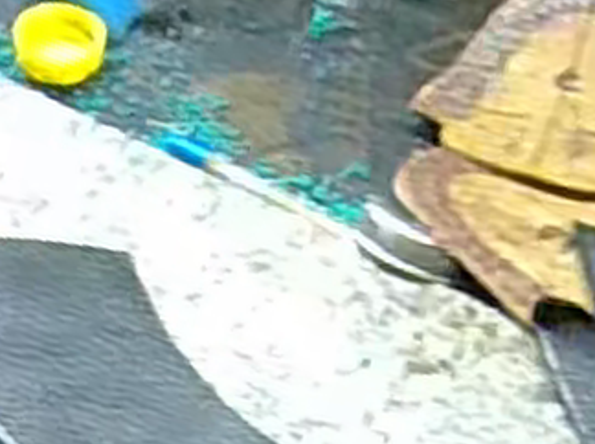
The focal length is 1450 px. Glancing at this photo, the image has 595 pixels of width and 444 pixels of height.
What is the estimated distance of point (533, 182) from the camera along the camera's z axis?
18.43 inches

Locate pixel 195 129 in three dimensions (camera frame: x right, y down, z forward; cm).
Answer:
(-3.5, -3.1, 49.4)

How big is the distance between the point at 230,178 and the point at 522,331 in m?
0.107

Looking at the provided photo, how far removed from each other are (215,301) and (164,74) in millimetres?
123

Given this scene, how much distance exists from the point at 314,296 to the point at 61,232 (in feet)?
0.263

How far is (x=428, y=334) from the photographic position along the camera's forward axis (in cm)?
41.4

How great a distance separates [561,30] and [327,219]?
141 mm

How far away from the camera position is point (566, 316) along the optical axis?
1.355 ft

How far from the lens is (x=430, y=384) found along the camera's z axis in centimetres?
40.3

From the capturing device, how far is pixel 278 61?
20.61 inches

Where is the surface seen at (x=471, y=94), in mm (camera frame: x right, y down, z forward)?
(60, -44, 507)

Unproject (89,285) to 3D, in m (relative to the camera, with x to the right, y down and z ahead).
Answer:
(-0.058, 0.018, 0.404)

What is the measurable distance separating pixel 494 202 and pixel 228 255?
0.088m

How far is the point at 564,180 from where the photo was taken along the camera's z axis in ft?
1.544

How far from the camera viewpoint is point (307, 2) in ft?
1.784

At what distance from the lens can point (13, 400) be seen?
38.2 centimetres

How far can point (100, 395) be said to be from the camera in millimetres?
386
